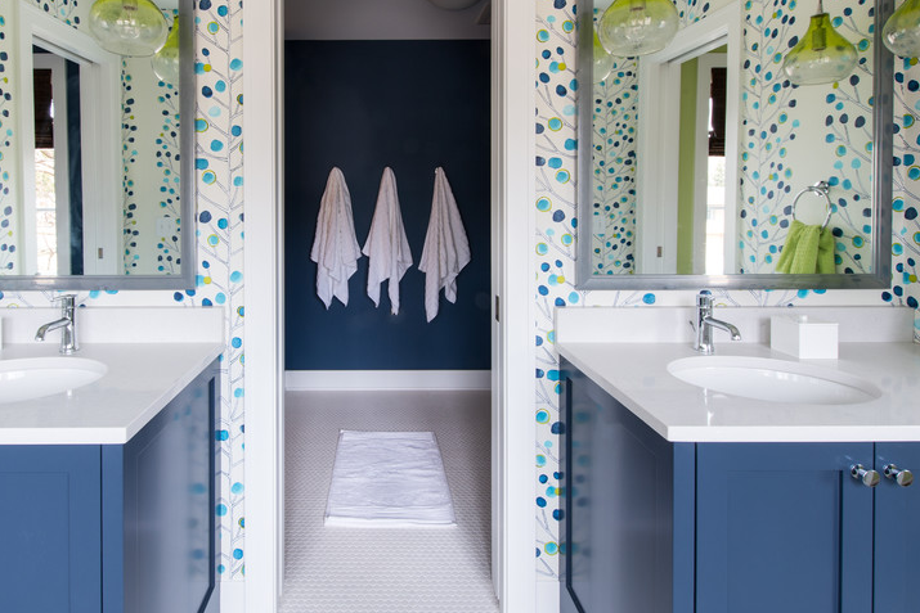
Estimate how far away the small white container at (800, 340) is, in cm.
144.0
